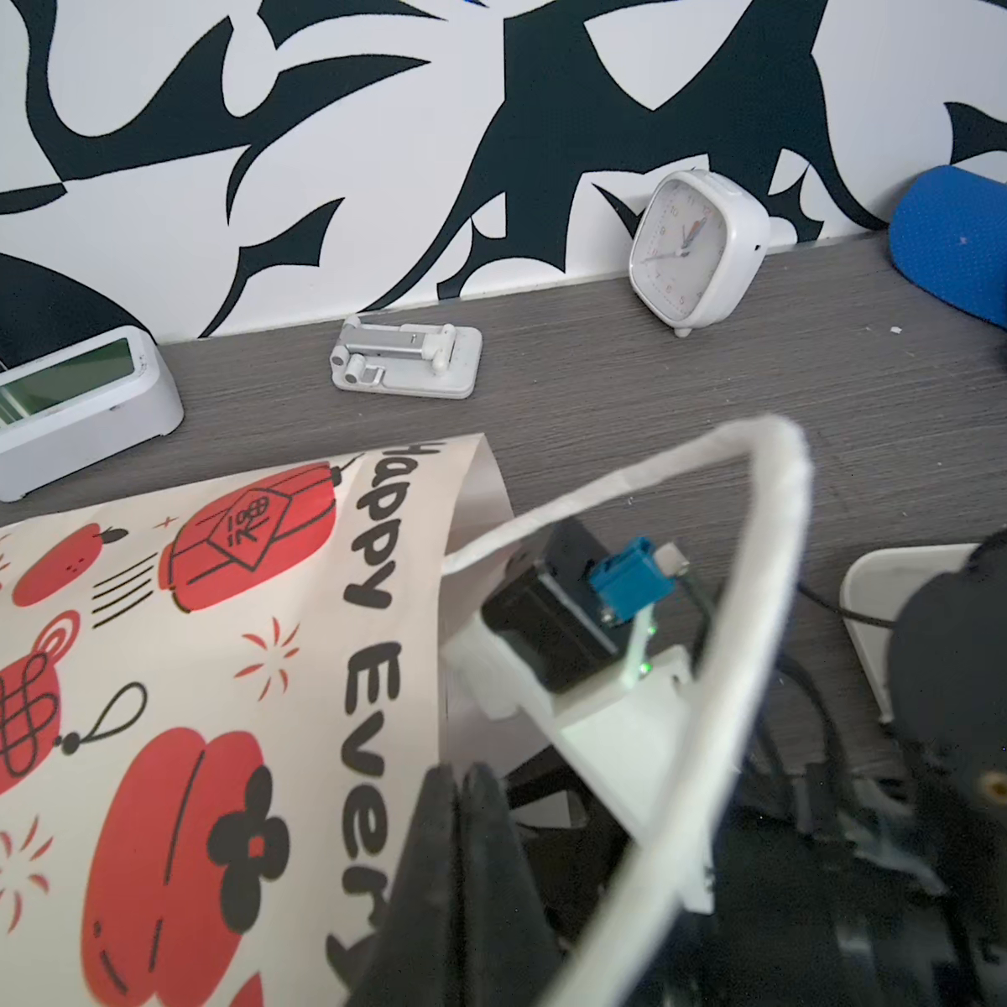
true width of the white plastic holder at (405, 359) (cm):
5.2
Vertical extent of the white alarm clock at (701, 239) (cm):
9.5
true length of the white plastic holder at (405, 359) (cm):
11.0
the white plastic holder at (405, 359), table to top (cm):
2.9
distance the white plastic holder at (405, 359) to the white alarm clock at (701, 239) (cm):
22.6
